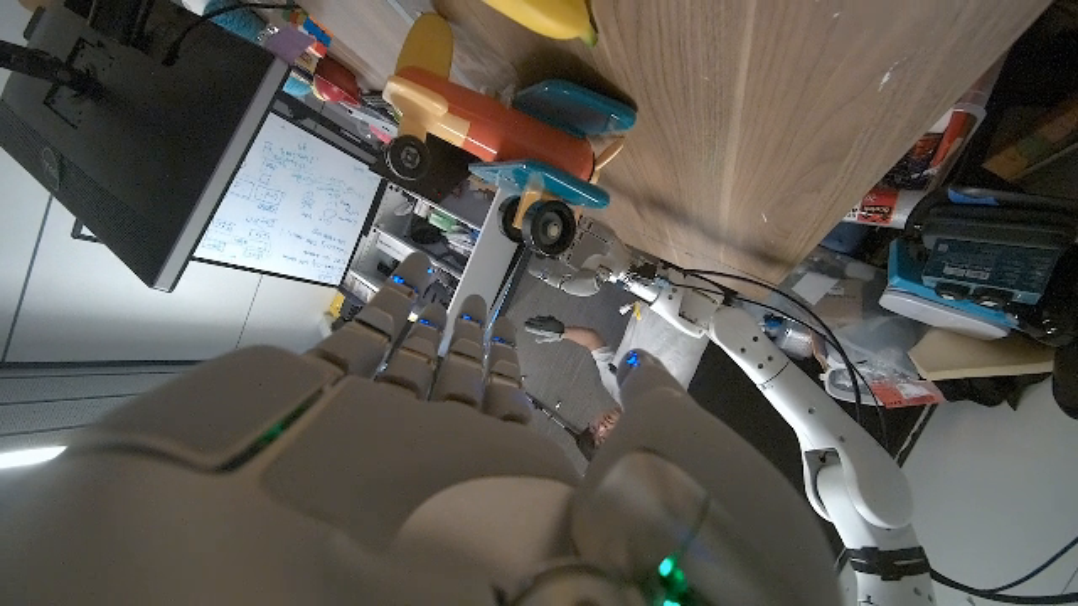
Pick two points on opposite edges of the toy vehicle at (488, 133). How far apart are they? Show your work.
Real size ≈ 25.0 cm
Opposite edges: (386, 85), (597, 185)
Size in pixels = √((597 - 386)² + (185 - 85)²) = 233 px
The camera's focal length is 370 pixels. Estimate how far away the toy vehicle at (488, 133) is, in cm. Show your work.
Distance from the camera = focal length × real size / size in pixels = 370 × 25.0 / 233 = 39.7 cm
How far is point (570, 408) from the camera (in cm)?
227.7
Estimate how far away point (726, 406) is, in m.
1.909
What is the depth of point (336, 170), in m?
2.081
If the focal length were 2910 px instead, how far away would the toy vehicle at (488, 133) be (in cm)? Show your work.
Distance from the camera = focal length × real size / size in pixels = 2910 × 25.0 / 233 = 312.2 cm
